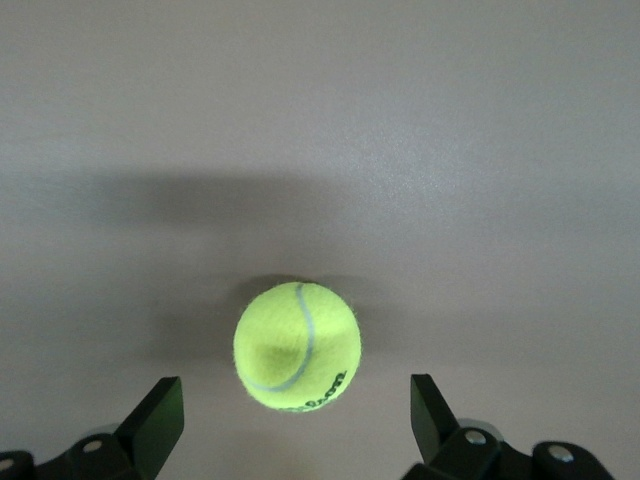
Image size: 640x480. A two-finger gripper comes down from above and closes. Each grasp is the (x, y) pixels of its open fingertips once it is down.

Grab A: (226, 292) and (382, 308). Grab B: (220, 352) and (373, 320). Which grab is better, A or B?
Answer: B

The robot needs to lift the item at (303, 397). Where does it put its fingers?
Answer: [[216, 336], [377, 341]]

